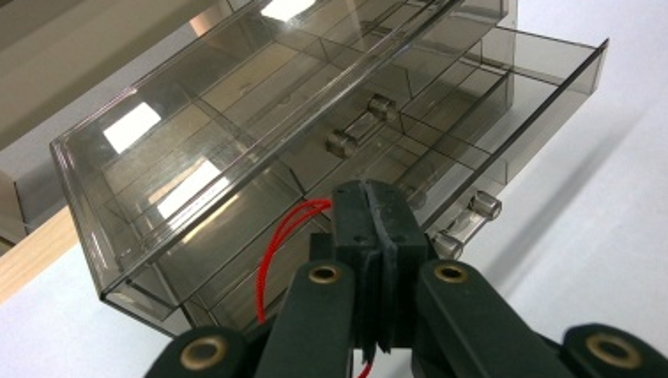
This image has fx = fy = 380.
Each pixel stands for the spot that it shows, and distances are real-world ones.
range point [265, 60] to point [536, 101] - 6 inches
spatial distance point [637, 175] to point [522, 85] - 3 inches
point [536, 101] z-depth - 9 inches
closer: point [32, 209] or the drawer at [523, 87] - the drawer at [523, 87]
